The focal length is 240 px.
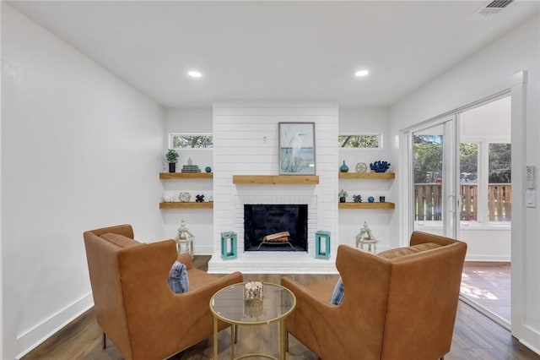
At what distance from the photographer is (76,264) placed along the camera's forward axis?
2424 mm

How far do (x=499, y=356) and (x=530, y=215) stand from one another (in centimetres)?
113

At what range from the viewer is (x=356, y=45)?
2309mm

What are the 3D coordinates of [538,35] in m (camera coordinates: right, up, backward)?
(2.13, 1.14, -1.89)

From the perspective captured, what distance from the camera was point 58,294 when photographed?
2.21 metres

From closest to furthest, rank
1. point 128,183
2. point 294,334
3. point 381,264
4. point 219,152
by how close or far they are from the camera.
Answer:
1. point 381,264
2. point 294,334
3. point 128,183
4. point 219,152

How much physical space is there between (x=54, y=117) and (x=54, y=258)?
128 cm

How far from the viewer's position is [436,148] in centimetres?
330

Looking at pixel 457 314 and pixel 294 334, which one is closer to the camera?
pixel 294 334

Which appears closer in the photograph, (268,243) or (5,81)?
(5,81)

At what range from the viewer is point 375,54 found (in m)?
2.49

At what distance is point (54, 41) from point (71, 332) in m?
2.64

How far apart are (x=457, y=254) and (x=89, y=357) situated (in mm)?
2727

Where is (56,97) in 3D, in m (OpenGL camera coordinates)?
(-1.97, 0.76, -2.21)

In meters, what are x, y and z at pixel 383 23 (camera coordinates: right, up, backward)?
(0.94, 1.30, -1.99)

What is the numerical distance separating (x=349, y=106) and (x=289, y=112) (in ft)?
4.00

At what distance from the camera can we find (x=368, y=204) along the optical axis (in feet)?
13.8

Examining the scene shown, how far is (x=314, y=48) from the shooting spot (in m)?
2.36

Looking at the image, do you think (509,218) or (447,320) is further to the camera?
(509,218)

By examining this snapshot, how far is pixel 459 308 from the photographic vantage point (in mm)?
2561

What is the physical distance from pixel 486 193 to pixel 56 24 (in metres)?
5.27

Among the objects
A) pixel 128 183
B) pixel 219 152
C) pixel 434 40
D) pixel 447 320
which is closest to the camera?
pixel 447 320

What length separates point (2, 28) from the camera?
1777mm
